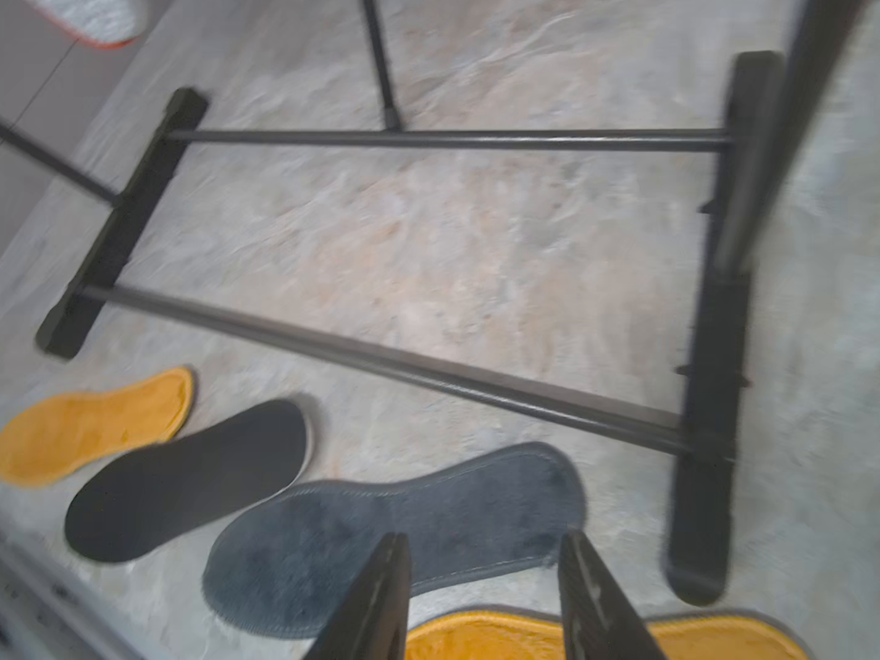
**Which direction along each gripper axis, and how far, to get the fingertips on the orange-edged insole at (471, 635)?
(A) left: 0.6cm; down: 16.3cm; forward: 6.8cm (B) left: 0.6cm; up: 16.3cm; forward: 6.8cm**
A

